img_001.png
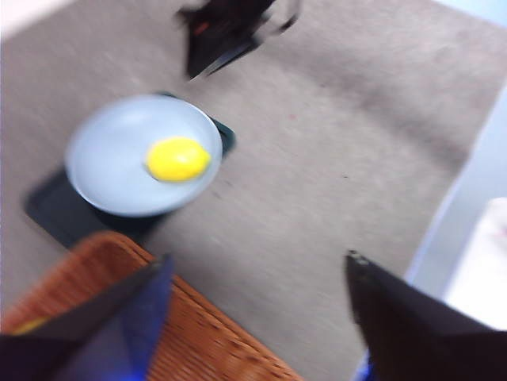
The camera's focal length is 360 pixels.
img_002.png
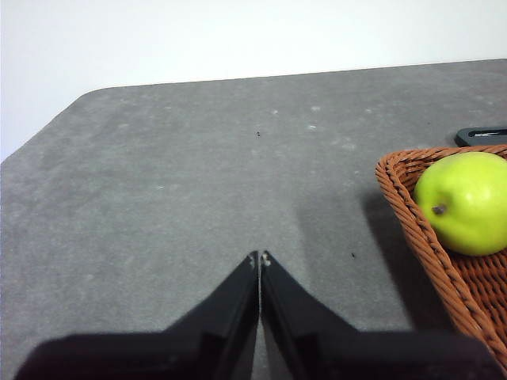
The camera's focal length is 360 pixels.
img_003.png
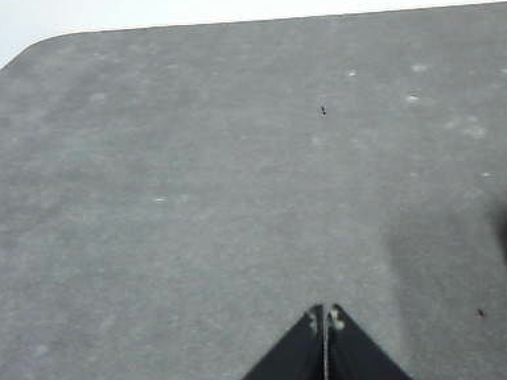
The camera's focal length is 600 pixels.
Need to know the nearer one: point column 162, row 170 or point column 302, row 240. point column 302, row 240
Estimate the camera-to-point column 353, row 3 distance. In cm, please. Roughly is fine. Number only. 73
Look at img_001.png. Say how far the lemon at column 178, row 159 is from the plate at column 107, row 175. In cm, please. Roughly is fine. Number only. 12
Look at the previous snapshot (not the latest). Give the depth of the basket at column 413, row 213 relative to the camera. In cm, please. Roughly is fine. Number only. 24
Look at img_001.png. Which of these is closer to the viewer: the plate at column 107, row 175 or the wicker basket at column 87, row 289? wicker basket
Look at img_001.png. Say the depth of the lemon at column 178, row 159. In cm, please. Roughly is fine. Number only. 45
